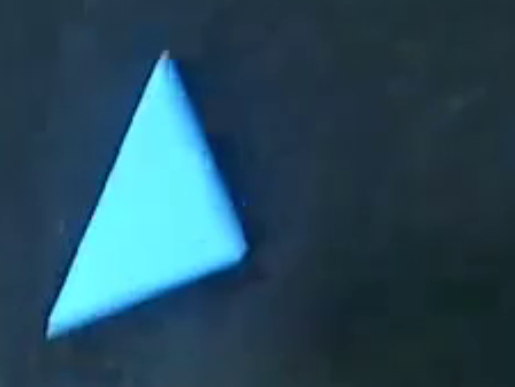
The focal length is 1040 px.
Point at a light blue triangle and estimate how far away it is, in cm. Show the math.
Location: (152, 209)
Edges: (102, 192), (245, 254)
Apparent size = sqrt((245 - 102)^2 + (254 - 192)^2) = 156 px
Actual size ≈ 2.5 cm
Distance = focal length * actual size / apparent size = 1040 * 2.5 / 156 = 16.7 cm
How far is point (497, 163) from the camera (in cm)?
16.2
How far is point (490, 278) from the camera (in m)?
0.16
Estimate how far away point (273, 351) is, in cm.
16.7
